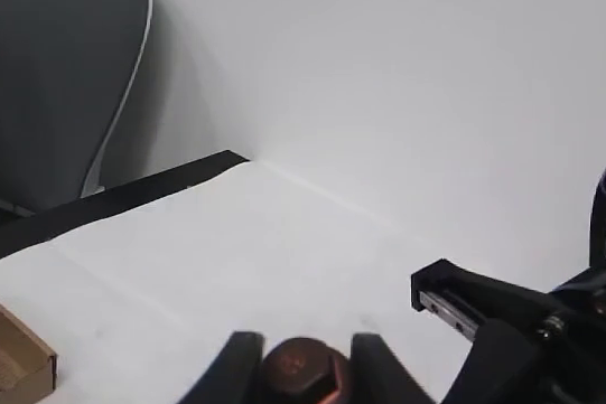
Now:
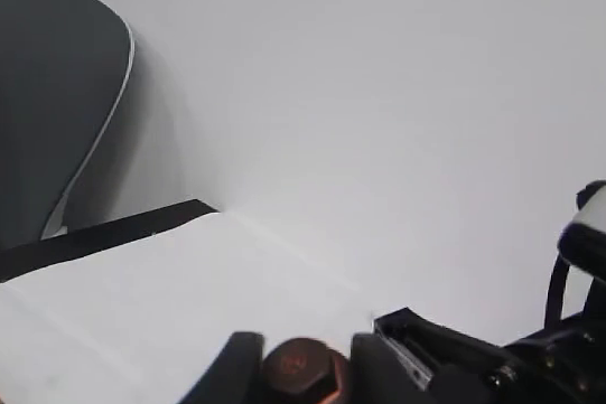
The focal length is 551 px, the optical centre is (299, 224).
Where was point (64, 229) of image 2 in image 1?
[101, 188]
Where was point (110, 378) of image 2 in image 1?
[156, 327]
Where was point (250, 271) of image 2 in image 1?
[285, 218]
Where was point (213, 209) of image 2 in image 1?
[244, 159]
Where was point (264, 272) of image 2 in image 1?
[300, 219]
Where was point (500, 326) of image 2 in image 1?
[544, 259]
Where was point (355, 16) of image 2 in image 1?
out of view
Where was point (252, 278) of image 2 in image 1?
[288, 225]
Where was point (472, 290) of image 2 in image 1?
[514, 224]
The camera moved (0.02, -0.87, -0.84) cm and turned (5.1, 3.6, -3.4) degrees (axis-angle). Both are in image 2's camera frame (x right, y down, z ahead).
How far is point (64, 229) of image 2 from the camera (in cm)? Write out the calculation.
Same point in image 1: (101, 188)
Lens distortion: small
Without the rotation = (101, 188) rotated by (-5.1, -3.6, 3.4) degrees = (63, 224)
Parallax in y = 224 − 229 = -5 px, too small to triangulate
Depth by eye ≈ 101.1 cm
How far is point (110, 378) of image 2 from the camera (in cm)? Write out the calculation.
Same point in image 1: (156, 327)
Lens distortion: small
Without the rotation = (156, 327) rotated by (-5.1, -3.6, 3.4) degrees = (107, 371)
Parallax in y = 371 − 378 = -7 px, too small to triangulate
Depth by eye ≈ 54.5 cm
